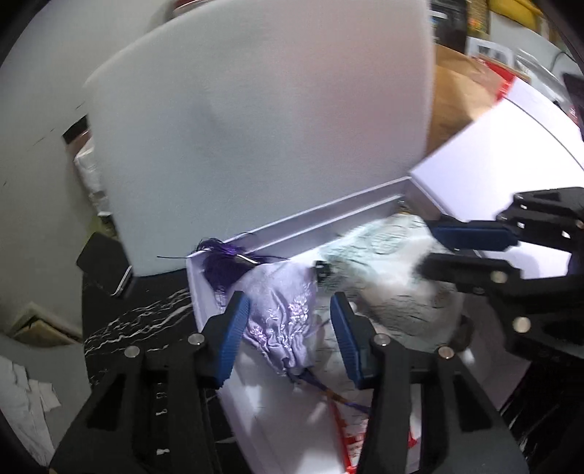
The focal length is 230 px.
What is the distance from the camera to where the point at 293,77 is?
0.11 meters

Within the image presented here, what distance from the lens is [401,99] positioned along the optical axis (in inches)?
4.57

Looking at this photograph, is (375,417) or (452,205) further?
(452,205)

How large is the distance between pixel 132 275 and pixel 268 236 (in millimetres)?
166

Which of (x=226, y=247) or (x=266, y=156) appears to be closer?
(x=266, y=156)

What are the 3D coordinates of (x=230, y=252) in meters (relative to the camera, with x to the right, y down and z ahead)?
(-0.046, 0.012, 0.167)

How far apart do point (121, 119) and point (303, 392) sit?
24.0 centimetres

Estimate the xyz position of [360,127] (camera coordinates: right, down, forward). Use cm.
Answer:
(4.6, -7.1, 12.9)

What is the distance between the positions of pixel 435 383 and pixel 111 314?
275 mm

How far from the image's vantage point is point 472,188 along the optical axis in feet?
0.49

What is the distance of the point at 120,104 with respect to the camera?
105mm

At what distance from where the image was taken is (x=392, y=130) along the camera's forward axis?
0.13 meters

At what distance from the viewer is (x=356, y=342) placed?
0.256ft

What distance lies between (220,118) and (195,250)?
0.10 meters

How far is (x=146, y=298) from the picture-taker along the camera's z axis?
19.0cm

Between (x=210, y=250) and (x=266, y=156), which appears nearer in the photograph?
(x=266, y=156)

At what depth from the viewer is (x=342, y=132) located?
13.2 cm
